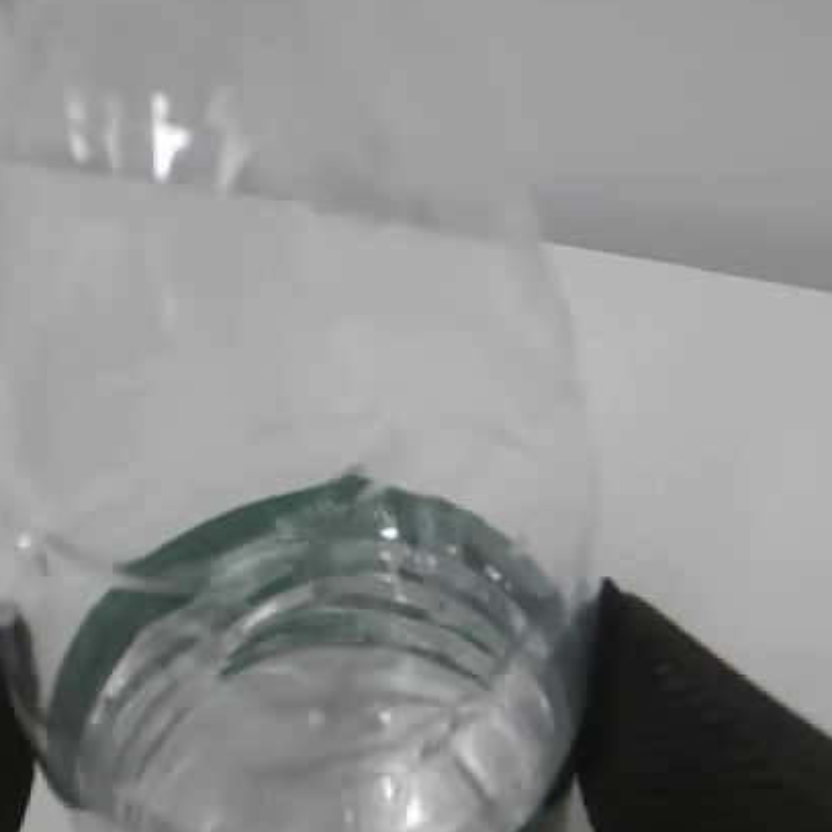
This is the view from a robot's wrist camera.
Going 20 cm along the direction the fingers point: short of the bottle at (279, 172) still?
yes
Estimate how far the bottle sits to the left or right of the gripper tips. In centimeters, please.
left: 0.4 cm
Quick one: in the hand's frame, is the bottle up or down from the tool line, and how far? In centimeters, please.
up: 0.7 cm
